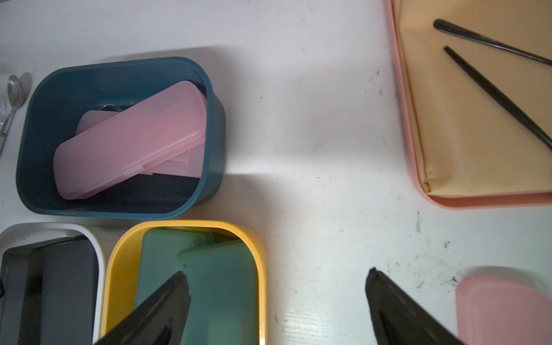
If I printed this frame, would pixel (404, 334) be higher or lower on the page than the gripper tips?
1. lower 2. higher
1.

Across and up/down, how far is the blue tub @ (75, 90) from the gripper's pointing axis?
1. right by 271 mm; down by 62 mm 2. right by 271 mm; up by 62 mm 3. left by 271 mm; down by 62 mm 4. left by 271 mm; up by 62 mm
4.

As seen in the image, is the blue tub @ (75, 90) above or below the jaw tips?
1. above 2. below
1.

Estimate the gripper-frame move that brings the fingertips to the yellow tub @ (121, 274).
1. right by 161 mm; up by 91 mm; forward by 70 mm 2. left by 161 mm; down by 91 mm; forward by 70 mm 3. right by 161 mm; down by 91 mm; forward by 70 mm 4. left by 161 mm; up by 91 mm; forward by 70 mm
2.

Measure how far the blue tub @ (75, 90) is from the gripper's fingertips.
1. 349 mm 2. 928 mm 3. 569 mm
1.

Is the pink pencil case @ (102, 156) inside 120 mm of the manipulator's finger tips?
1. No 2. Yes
1.

